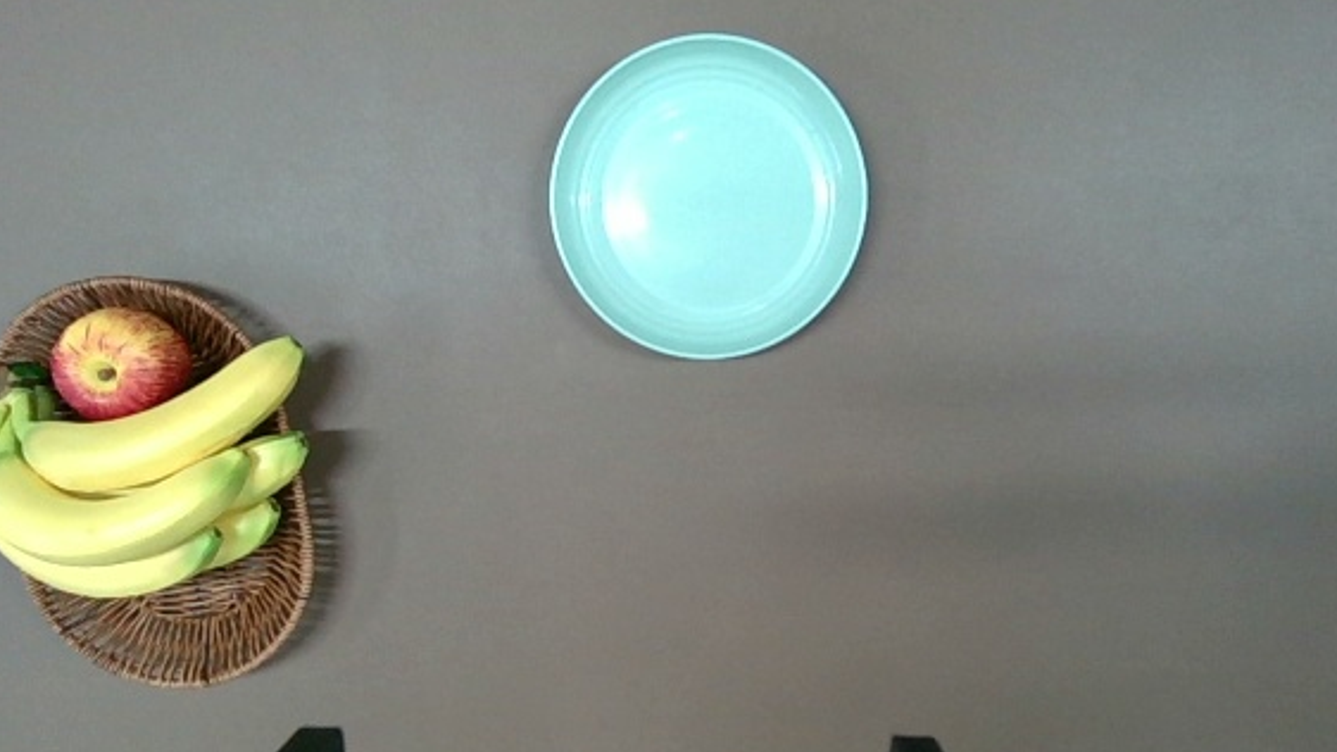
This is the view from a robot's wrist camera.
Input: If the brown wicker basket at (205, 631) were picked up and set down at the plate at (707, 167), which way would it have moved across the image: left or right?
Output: Right.
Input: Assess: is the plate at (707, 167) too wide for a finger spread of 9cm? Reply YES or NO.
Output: YES.
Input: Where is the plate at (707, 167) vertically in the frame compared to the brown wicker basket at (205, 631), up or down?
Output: Up.
